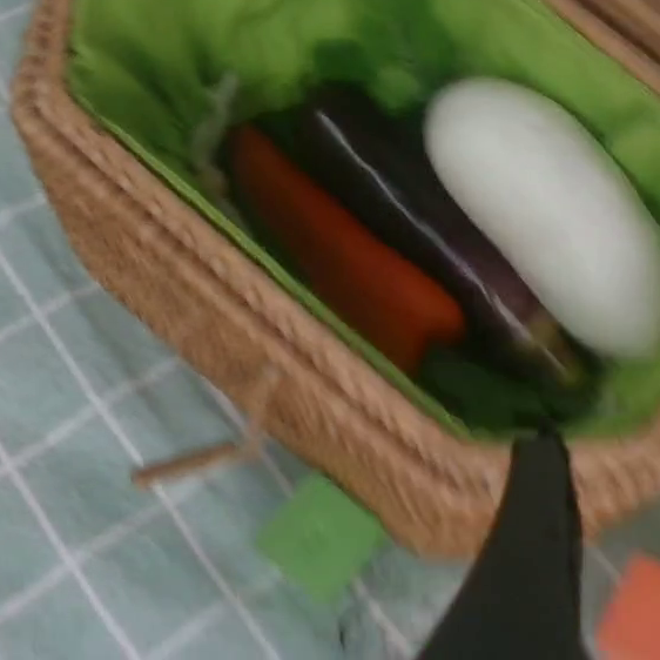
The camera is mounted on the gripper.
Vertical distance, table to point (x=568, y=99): 8 cm.
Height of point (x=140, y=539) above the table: 0 cm.
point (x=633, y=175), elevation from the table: 7 cm.
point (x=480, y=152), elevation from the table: 8 cm.
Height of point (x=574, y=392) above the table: 4 cm.
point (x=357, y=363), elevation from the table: 11 cm.
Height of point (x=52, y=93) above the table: 12 cm.
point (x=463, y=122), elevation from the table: 8 cm.
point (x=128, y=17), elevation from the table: 10 cm.
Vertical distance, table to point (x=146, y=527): 0 cm.
